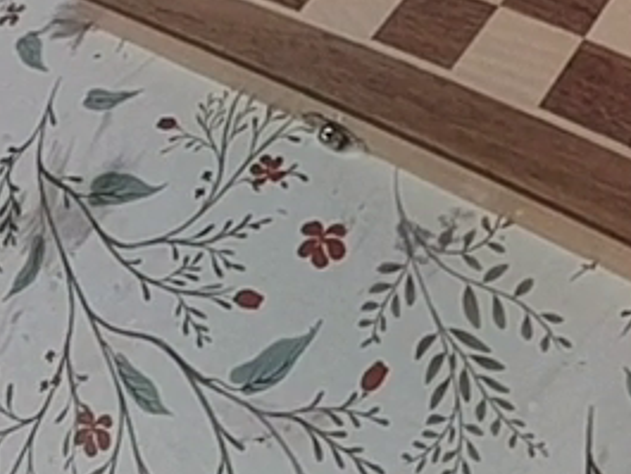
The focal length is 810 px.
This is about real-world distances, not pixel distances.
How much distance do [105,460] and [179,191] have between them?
0.310ft

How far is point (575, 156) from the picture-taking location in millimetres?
216

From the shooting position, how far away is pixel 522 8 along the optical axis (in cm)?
24.5

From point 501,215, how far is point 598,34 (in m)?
0.064

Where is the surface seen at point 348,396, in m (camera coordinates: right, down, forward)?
(0.009, 0.046, 0.231)

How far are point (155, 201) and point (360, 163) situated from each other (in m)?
0.074

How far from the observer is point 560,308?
0.224m

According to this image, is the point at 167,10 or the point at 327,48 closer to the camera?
the point at 327,48

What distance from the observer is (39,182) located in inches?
12.04

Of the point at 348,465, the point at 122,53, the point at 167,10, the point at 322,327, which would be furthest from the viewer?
the point at 122,53

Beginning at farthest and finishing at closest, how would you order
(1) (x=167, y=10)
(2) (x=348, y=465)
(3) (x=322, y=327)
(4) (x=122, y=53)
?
(4) (x=122, y=53) > (1) (x=167, y=10) > (3) (x=322, y=327) > (2) (x=348, y=465)

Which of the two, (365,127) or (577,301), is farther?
(365,127)

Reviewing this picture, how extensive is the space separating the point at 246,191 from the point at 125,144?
59 mm

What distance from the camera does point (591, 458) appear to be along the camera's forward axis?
0.665 ft

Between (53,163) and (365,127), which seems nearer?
(365,127)

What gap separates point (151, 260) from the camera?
0.273 meters

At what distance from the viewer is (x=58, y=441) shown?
25.3 cm

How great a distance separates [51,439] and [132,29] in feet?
0.506

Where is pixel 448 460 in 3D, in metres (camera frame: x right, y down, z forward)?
(0.036, 0.061, 0.214)

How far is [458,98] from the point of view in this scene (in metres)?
0.236

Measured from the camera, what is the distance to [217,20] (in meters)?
0.280

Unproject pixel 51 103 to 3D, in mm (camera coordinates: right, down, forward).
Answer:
(-111, -55, 324)

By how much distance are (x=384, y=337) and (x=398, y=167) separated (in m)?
0.057
